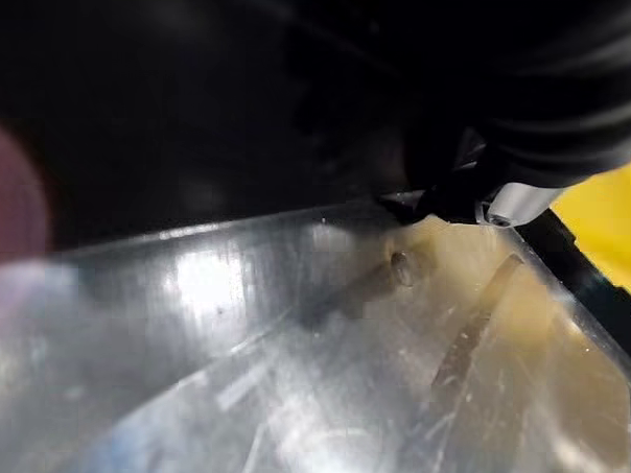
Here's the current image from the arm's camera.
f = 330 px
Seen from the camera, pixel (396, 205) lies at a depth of 13.0 cm.
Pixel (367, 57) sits 7.1 cm from the camera.
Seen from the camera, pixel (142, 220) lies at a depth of 6.7 cm.
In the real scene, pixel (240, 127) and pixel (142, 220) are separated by 2.7 cm, point to point.
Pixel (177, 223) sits 7.3 cm from the camera.
